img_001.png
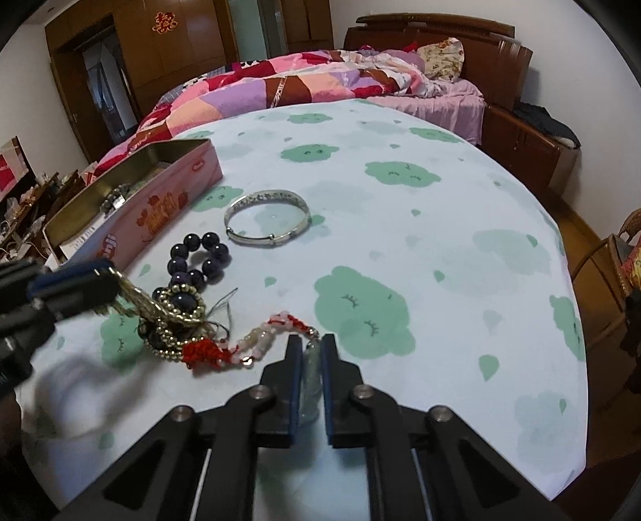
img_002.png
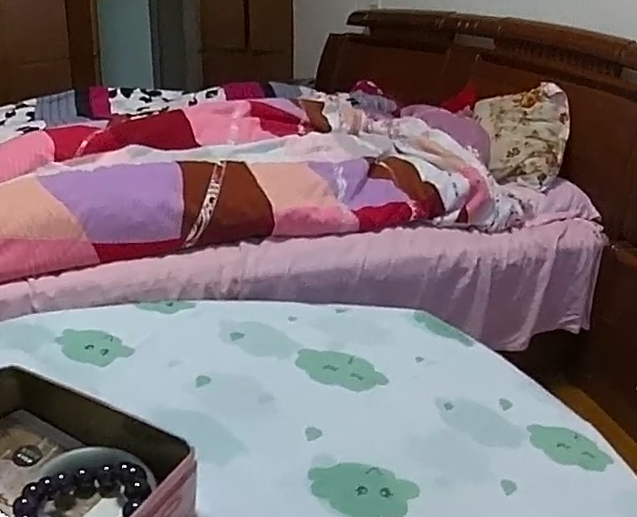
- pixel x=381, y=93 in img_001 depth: 98.2 cm
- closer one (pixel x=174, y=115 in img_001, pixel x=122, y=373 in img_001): Pixel x=122, y=373 in img_001
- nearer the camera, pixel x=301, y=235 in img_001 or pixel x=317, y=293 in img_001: Pixel x=317, y=293 in img_001
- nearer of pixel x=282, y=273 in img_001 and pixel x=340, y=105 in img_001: Pixel x=282, y=273 in img_001
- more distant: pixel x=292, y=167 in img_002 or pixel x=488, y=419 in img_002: Pixel x=292, y=167 in img_002
